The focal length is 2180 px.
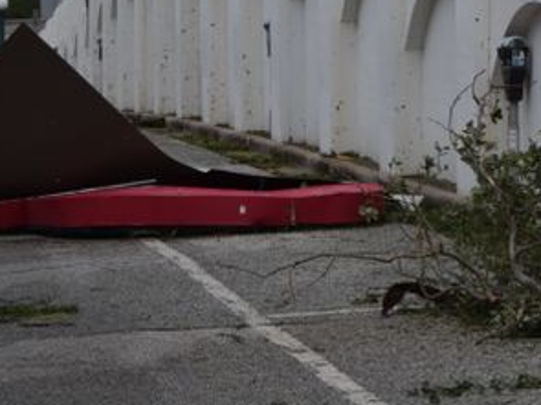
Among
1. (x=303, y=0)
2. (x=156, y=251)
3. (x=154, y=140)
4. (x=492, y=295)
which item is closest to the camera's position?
(x=492, y=295)

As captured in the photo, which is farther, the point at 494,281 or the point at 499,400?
the point at 494,281

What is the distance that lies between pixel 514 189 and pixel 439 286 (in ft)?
2.72

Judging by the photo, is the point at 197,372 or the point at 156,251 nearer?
the point at 197,372

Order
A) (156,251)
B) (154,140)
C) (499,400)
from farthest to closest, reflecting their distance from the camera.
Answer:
(154,140) > (156,251) > (499,400)

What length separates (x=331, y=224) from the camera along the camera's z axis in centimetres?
1808

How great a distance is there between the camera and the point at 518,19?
1840 cm

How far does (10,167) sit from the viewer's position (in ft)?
60.4

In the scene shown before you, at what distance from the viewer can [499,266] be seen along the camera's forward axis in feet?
41.1

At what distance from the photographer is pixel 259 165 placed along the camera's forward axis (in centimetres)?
2678

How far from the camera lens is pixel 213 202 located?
17.9 meters

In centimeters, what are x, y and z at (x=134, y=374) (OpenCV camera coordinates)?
(-71, 90, 1159)

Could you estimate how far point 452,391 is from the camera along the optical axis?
10691 millimetres

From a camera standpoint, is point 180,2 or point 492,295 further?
point 180,2

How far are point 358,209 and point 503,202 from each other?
5.44m

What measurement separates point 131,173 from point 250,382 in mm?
7571

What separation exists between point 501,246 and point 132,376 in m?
2.48

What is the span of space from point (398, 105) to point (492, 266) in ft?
31.0

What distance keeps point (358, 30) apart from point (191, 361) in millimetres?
12916

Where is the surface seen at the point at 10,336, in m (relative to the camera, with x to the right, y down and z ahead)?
(-1.54, 0.79, 13.11)

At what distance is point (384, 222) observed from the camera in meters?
18.3

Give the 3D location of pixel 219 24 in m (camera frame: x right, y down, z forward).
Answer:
(-0.80, -2.76, 33.90)

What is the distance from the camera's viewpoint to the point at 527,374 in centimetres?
1103
